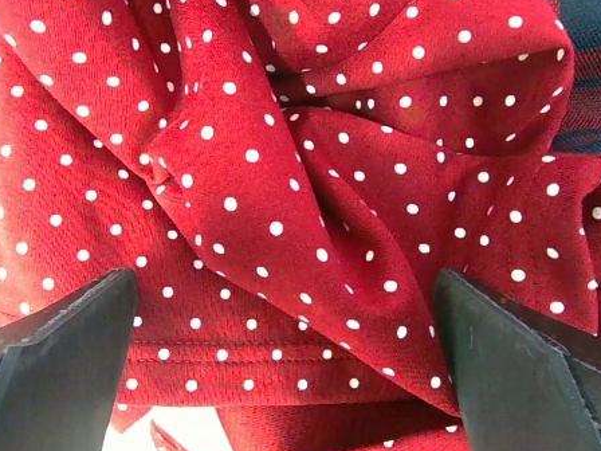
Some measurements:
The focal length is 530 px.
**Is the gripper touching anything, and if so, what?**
Its fingers appear to be resting against the bunched-up polka-dot fabric, though it's not clear that they have a firm grip on it.

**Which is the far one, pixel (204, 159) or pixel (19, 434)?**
pixel (204, 159)

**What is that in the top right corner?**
It's a piece of dark blue-green plaid cloth.

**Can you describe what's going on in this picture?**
A crumpled red fabric with white polka dots fills most of the view, with folds and a stitched hem visible. Two dark gripper fingers reach in from the lower left and lower right corners. A bit of dark plaid cloth shows at the upper right, and a bright white patch shows at the bottom left.

